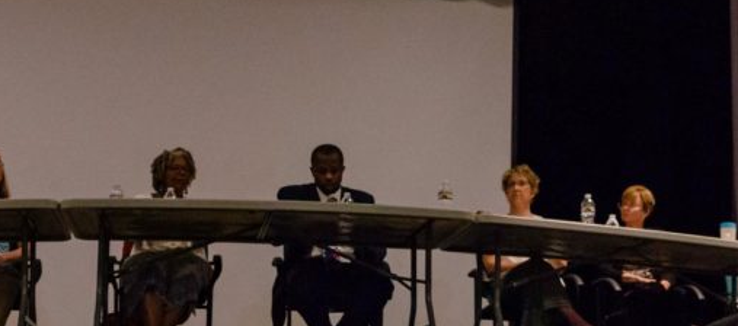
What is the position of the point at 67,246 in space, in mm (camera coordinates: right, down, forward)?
(-1373, 385, 7343)

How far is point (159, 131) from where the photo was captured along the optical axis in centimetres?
744

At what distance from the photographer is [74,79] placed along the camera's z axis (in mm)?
7421

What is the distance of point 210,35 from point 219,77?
202mm

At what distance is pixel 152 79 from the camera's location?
7464 mm

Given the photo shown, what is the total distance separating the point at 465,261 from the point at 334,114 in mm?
909

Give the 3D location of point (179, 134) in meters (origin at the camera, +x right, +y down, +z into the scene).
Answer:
(-0.87, -0.13, 7.44)

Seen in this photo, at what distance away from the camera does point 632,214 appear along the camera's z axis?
6.34 m

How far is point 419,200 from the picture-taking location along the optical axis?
763 centimetres

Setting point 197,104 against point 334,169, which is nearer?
point 334,169

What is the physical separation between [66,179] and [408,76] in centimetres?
167

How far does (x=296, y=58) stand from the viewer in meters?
7.53

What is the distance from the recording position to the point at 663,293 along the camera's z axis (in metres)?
5.61

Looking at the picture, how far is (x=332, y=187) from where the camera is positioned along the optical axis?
5997 millimetres

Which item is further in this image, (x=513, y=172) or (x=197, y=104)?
(x=197, y=104)

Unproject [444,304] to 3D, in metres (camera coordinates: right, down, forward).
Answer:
(0.34, 0.65, 7.54)

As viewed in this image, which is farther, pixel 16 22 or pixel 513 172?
pixel 16 22

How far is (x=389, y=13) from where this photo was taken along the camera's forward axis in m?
7.68

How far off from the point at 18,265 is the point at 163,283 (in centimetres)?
58

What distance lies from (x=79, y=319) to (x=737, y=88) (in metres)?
3.20

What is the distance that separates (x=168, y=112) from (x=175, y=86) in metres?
0.13
